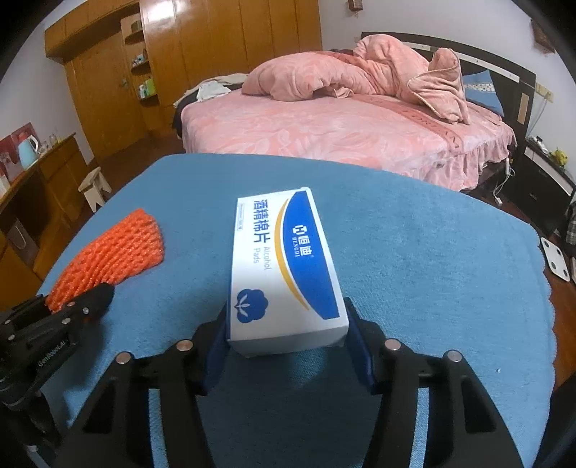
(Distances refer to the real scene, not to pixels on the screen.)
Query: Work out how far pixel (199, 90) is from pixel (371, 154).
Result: Approximately 49.9 inches
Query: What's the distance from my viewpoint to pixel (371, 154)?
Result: Approximately 15.1 inches
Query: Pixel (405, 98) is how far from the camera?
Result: Approximately 26.5 inches
